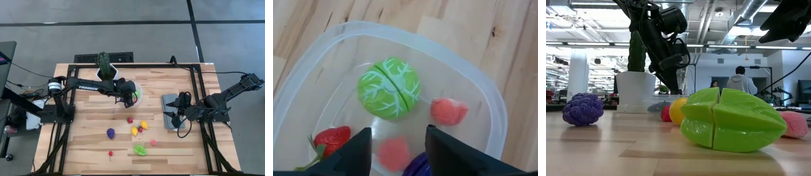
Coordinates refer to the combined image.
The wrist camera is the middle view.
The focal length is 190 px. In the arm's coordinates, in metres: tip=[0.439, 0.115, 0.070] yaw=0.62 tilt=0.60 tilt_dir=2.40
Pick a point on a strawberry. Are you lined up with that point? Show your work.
Strawberry: at (331, 138)
Where the gripper would land if lowered straight down: (401, 139)
Error right in the picture ≈ -0.058 m
Error up in the picture ≈ 0.000 m
Picture right, in the arm's axes = (cos(yaw), sin(yaw)) = (cos(0.62), sin(0.62)) = (0.814, 0.581)
Picture up, in the arm's axes = (-sin(yaw), cos(yaw)) = (-0.581, 0.814)
Move = error right × picture right + error up × picture up = -0.058 × (0.814, 0.581) + 0.000 × (-0.581, 0.814) = (-0.047, -0.034) m
Goal = tip + move = (0.439, 0.115) + (-0.047, -0.034) = (0.392, 0.081) m
Distance to move = √((-0.047)² + (-0.034)²) = 0.058 m
Lined up (within 0.02 m)? 0.058 ≥ 0.02, so no
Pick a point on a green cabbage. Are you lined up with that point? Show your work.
Green cabbage: at (389, 89)
Where the gripper would land if lowered straight down: (401, 139)
Error right in the picture ≈ -0.006 m
Error up in the picture ≈ 0.034 m
Picture right, in the arm's axes = (cos(yaw), sin(yaw)) = (cos(0.62), sin(0.62)) = (0.814, 0.581)
Picture up, in the arm's axes = (-sin(yaw), cos(yaw)) = (-0.581, 0.814)
Move = error right × picture right + error up × picture up = -0.006 × (0.814, 0.581) + 0.034 × (-0.581, 0.814) = (-0.025, 0.024) m
Goal = tip + move = (0.439, 0.115) + (-0.025, 0.024) = (0.414, 0.139) m
Distance to move = √((-0.025)² + 0.024²) = 0.035 m
Lined up (within 0.02 m)? 0.035 ≥ 0.02, so no
